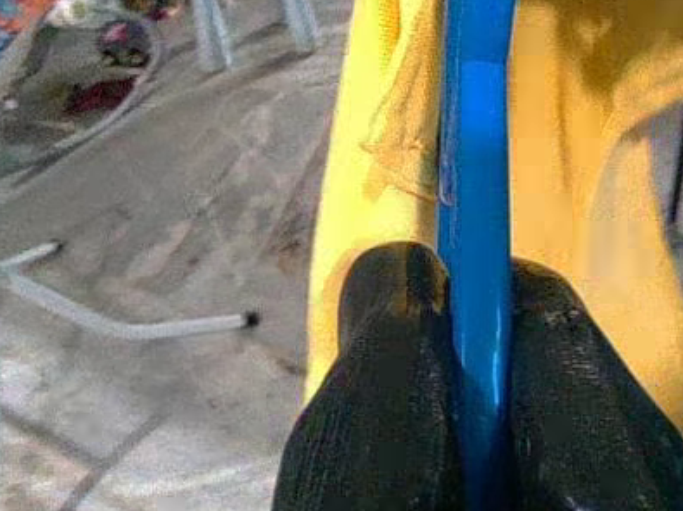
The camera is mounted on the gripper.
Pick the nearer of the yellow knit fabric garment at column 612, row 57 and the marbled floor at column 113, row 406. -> the yellow knit fabric garment
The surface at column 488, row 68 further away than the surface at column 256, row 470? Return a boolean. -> false
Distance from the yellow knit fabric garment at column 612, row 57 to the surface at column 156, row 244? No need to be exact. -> 120 cm
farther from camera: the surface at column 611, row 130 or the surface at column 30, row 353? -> the surface at column 30, row 353
